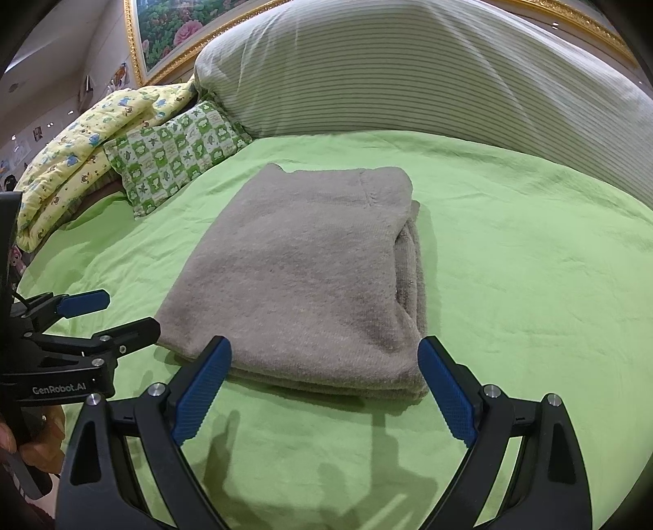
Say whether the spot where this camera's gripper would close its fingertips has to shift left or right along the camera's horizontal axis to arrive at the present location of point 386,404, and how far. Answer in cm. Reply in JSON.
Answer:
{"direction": "right", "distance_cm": 4.4}

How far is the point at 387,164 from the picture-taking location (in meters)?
0.386

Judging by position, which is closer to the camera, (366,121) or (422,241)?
(422,241)

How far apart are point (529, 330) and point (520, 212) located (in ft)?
0.624

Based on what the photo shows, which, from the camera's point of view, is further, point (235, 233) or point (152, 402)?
point (235, 233)

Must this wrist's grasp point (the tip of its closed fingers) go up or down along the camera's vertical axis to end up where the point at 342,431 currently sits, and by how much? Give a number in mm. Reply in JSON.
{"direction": "down", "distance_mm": 77}

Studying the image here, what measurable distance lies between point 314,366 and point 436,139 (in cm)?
44.0

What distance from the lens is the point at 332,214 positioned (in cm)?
23.2

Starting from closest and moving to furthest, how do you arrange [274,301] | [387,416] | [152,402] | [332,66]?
[152,402], [387,416], [274,301], [332,66]

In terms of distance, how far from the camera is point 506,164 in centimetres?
33.1

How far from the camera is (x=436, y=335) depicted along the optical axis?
190 millimetres

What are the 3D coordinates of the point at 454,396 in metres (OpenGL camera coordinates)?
(0.046, -0.046, -0.072)

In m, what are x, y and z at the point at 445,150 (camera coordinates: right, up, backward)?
(0.217, 0.211, -0.377)

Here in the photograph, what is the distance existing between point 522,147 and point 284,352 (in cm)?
52.5

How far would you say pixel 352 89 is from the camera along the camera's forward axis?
40.2 centimetres

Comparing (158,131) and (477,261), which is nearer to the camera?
(477,261)

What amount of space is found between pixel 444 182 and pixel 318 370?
0.324 meters

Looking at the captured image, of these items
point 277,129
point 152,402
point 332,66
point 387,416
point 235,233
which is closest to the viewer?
point 152,402

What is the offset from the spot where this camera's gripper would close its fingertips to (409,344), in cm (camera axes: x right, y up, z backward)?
(5.4, -1.3, -2.2)

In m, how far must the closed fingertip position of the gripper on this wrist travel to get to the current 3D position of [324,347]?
0.034

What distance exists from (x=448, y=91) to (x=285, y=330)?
18.51 inches

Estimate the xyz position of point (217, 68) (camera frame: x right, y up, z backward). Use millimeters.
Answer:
(-273, 511, -444)

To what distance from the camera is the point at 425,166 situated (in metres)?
0.369

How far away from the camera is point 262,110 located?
0.506 meters

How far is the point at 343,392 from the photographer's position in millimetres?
163

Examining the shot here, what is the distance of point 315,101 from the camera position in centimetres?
44.8

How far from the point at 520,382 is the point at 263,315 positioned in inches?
8.46
